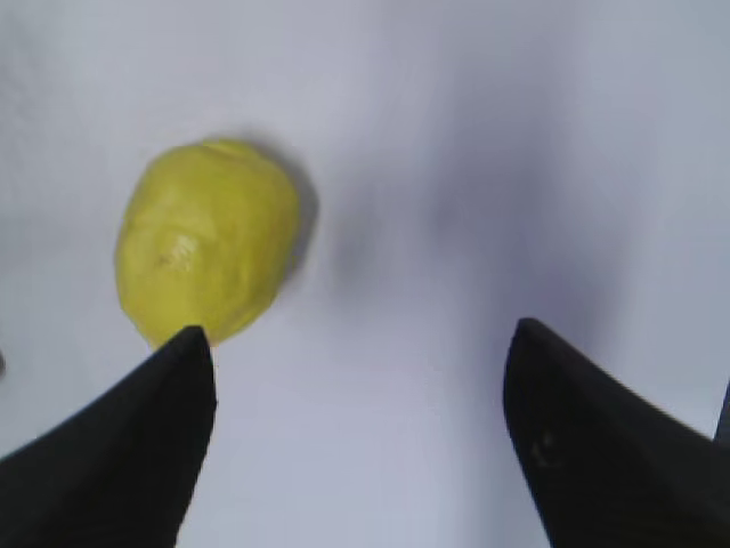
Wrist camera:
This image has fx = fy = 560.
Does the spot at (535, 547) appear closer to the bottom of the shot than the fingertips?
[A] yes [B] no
[A]
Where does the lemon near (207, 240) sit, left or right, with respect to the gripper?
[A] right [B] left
[B]
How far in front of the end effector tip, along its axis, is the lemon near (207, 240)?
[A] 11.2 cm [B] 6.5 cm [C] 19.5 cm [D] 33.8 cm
[B]
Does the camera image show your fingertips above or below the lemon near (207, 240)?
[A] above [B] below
[B]
